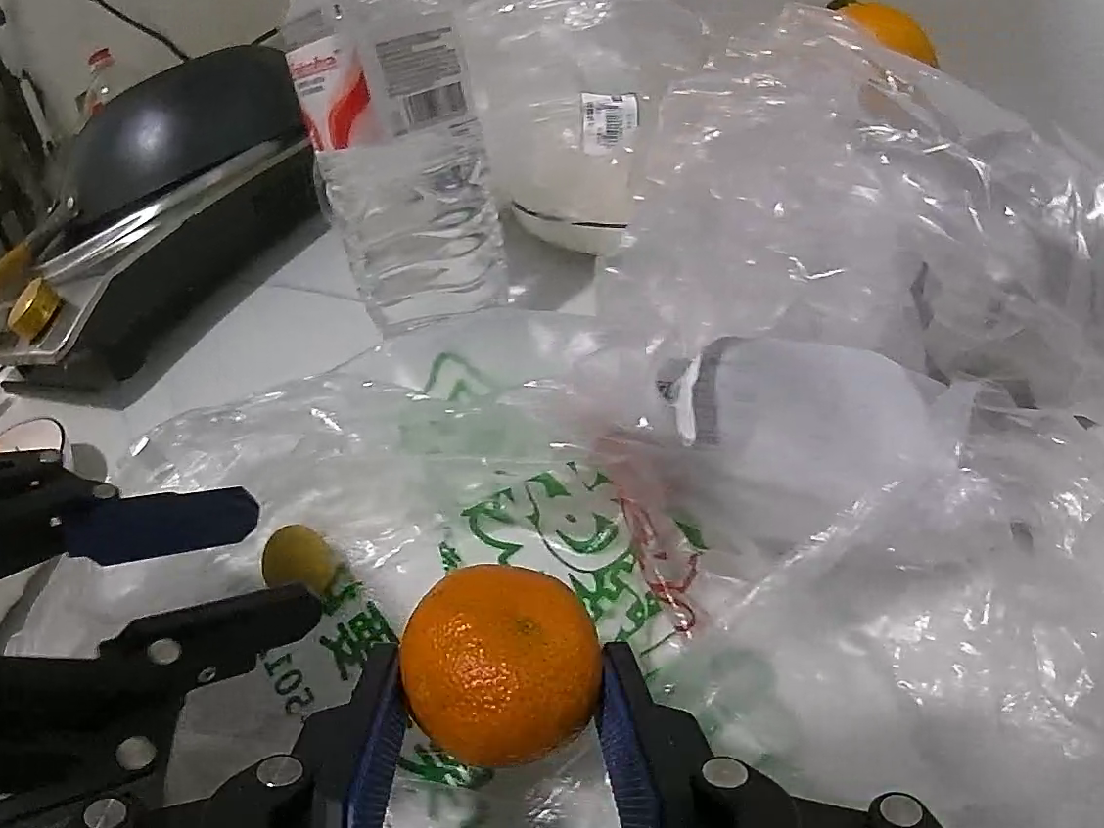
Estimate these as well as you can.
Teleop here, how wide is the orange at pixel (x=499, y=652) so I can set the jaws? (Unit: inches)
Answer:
It's about 1.5 inches across.
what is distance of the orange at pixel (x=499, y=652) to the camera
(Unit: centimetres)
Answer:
I'd say 10.0 centimetres.
